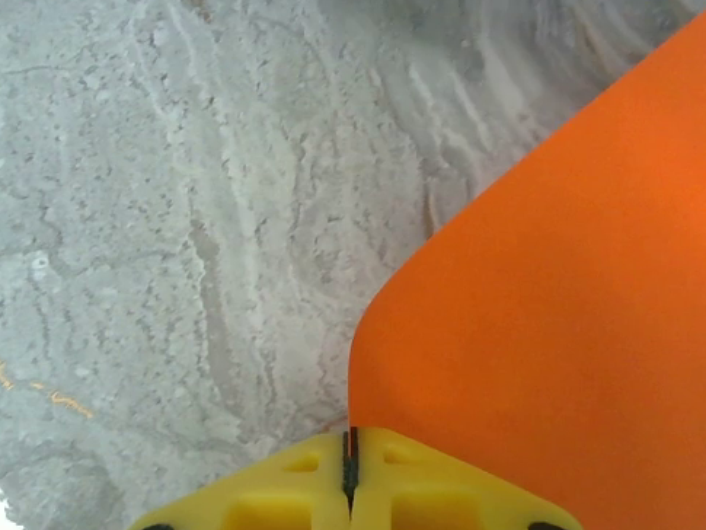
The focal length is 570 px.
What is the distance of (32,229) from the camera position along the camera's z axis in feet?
0.429

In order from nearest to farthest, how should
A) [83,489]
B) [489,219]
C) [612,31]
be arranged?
[83,489]
[489,219]
[612,31]

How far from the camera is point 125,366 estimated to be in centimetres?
12.6

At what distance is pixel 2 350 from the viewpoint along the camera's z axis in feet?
0.404

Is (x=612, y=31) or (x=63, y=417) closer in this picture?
(x=63, y=417)

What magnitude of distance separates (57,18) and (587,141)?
0.470ft

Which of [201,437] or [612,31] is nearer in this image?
[201,437]

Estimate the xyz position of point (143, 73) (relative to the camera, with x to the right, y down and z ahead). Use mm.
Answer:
(-55, -50, 146)

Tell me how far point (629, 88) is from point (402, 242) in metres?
0.075

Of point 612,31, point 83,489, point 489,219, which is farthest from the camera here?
point 612,31

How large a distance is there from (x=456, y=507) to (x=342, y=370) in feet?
0.210

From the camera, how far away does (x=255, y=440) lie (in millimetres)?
127

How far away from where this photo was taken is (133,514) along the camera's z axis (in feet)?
0.390

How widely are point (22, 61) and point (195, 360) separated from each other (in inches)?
3.51

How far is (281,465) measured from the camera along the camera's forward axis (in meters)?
0.079

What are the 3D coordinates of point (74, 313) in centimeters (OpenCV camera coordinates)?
(-6.3, 1.1, 12.8)

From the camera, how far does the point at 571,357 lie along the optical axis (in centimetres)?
13.5

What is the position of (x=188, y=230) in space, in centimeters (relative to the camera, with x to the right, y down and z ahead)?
(-4.0, -0.8, 13.7)

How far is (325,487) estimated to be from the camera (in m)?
0.073

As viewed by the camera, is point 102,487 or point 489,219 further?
point 489,219

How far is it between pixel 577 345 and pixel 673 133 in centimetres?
6.4

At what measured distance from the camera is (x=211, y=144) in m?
0.143
